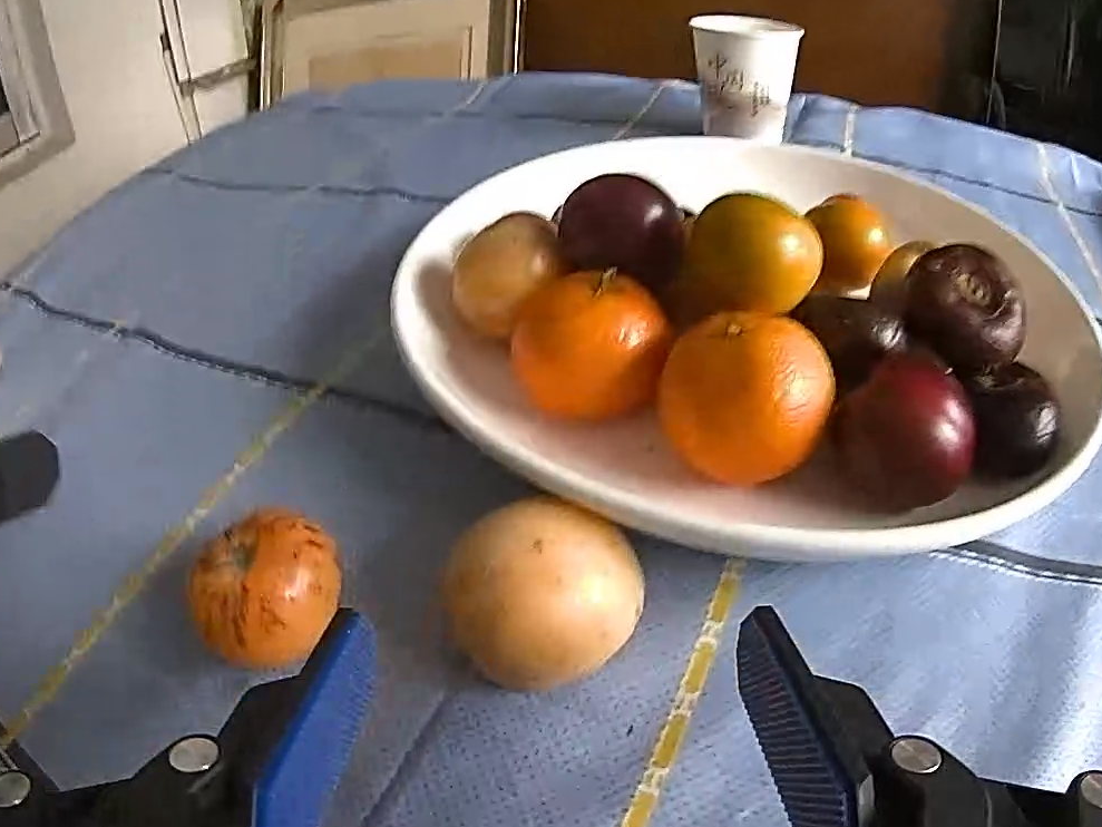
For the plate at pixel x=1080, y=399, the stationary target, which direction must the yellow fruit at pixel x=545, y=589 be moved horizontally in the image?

right

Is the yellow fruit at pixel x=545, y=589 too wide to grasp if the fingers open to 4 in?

No.

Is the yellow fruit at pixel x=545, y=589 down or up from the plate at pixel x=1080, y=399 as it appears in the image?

down

